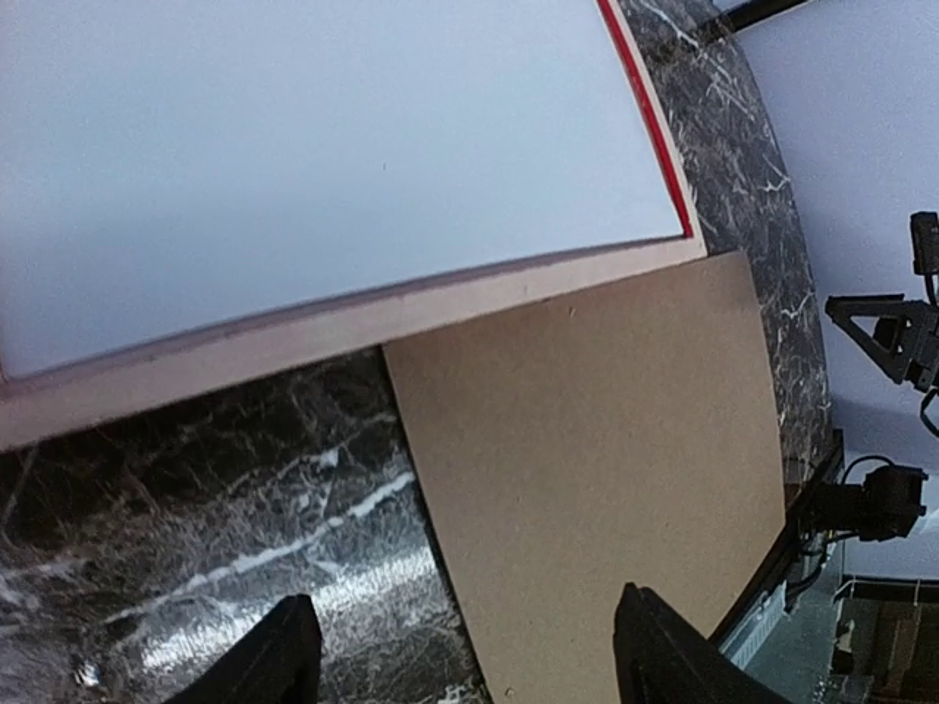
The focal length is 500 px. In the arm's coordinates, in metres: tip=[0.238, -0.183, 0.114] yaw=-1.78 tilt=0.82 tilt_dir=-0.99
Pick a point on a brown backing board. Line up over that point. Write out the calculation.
Brown backing board: pixel (592, 429)
Going straight down, the gripper lands at: (297, 529)
Gap right in the picture ~ 0.164 m
Gap up in the picture ~ 0.035 m
Picture right, in the arm's axes = (cos(yaw), sin(yaw)) = (cos(-1.78), sin(-1.78)) = (-0.208, -0.978)
Picture up, in the arm's axes = (-sin(yaw), cos(yaw)) = (0.978, -0.208)
Move = gap right * picture right + gap up * picture up = 0.164 * (-0.208, -0.978) + 0.035 * (0.978, -0.208) = (0.000, -0.168) m
Target = tip + move = (0.238, -0.183) + (0.000, -0.168) = (0.238, -0.351) m
Distance to move = sqrt(0.000**2 + (-0.168)**2) = 0.168 m
Lined up to begin with (within 0.02 m)? 0.168 >= 0.02, so no
